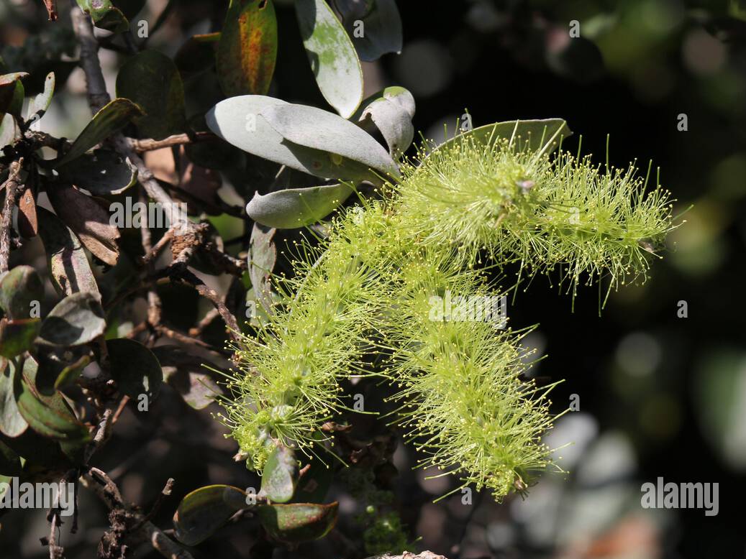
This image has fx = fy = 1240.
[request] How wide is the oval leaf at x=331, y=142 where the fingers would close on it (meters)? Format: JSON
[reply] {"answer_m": 0.015}
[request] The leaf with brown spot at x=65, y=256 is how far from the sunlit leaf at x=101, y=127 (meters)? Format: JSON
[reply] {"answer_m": 0.033}
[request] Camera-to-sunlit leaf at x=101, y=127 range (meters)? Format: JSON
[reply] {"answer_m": 0.305}
